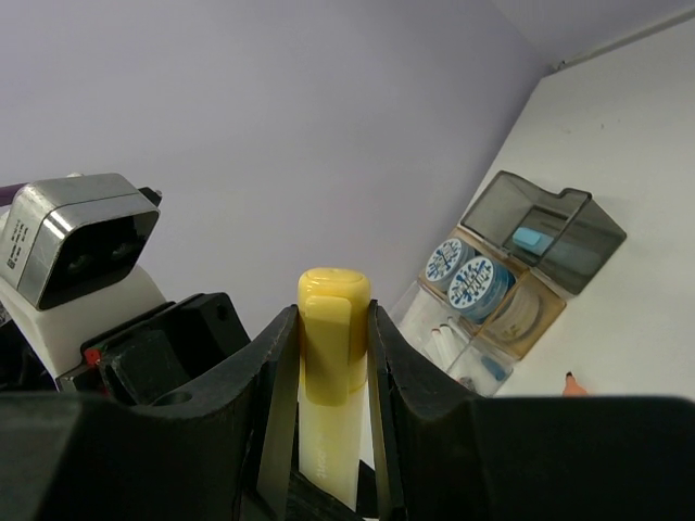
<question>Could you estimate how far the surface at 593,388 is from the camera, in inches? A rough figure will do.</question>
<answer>Estimated at 13 inches.</answer>
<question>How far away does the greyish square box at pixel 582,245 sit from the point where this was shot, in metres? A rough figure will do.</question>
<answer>About 0.38 metres.</answer>
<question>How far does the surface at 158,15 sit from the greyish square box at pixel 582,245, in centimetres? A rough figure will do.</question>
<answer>The distance is about 54 centimetres.</answer>
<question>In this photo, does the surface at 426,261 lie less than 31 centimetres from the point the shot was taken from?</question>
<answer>No.</answer>
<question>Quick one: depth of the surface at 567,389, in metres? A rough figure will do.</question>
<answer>Its depth is about 0.35 metres.</answer>
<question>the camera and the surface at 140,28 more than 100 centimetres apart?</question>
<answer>No.</answer>
